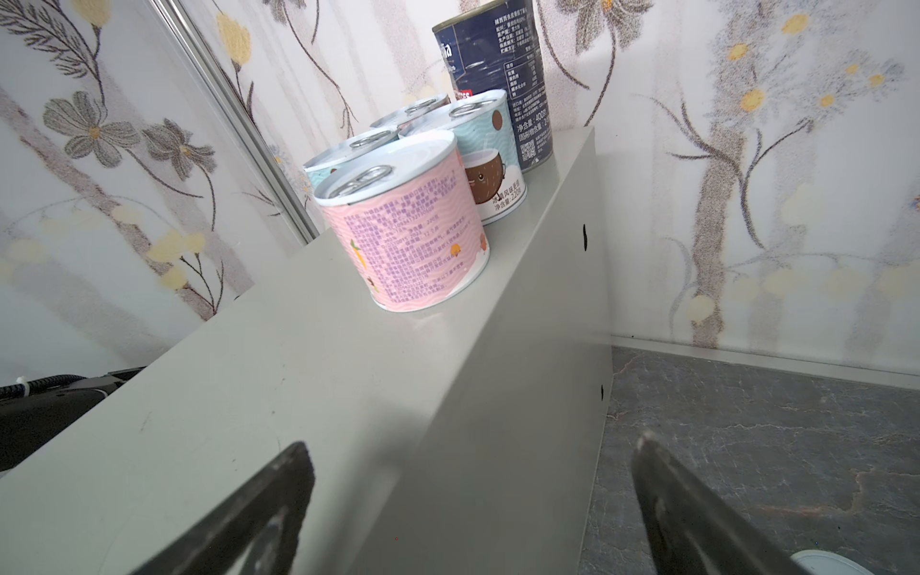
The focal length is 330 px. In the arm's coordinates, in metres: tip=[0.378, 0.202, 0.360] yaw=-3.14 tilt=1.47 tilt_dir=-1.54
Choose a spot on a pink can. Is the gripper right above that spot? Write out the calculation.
Pink can: pixel (397, 204)
Spot straight below the gripper: (474, 471)
Offset right in the picture ≈ -0.016 m
Offset up in the picture ≈ 0.080 m
Picture right, in the arm's axes = (cos(yaw), sin(yaw)) = (cos(-3.14), sin(-3.14)) = (-1.000, -0.002)
Picture up, in the arm's axes = (-sin(yaw), cos(yaw)) = (0.002, -1.000)
Move = offset right · picture right + offset up · picture up = -0.016 · (-1.000, -0.002) + 0.080 · (0.002, -1.000) = (0.016, -0.080) m
Goal = tip + move = (0.378, 0.202) + (0.016, -0.080) = (0.394, 0.122) m
Distance to move = √(0.016² + (-0.080)²) = 0.082 m
Lined up (within 0.02 m)? 0.082 ≥ 0.02, so no
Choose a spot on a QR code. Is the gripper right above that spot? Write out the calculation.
QR code: pixel (528, 150)
Spot straight below the gripper: (474, 471)
Offset right in the picture ≈ 0.054 m
Offset up in the picture ≈ 0.212 m
Picture right, in the arm's axes = (cos(yaw), sin(yaw)) = (cos(-3.14), sin(-3.14)) = (-1.000, -0.002)
Picture up, in the arm's axes = (-sin(yaw), cos(yaw)) = (0.002, -1.000)
Move = offset right · picture right + offset up · picture up = 0.054 · (-1.000, -0.002) + 0.212 · (0.002, -1.000) = (-0.054, -0.212) m
Goal = tip + move = (0.378, 0.202) + (-0.054, -0.212) = (0.324, -0.010) m
Distance to move = √((-0.054)² + (-0.212)²) = 0.219 m
Lined up (within 0.02 m)? 0.219 ≥ 0.02, so no
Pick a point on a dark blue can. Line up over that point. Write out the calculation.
Dark blue can: pixel (490, 42)
Spot straight below the gripper: (474, 471)
Offset right in the picture ≈ 0.043 m
Offset up in the picture ≈ 0.214 m
Picture right, in the arm's axes = (cos(yaw), sin(yaw)) = (cos(-3.14), sin(-3.14)) = (-1.000, -0.002)
Picture up, in the arm's axes = (-sin(yaw), cos(yaw)) = (0.002, -1.000)
Move = offset right · picture right + offset up · picture up = 0.043 · (-1.000, -0.002) + 0.214 · (0.002, -1.000) = (-0.043, -0.214) m
Goal = tip + move = (0.378, 0.202) + (-0.043, -0.214) = (0.335, -0.012) m
Distance to move = √((-0.043)² + (-0.214)²) = 0.218 m
Lined up before moving (within 0.02 m)? 0.218 ≥ 0.02, so no
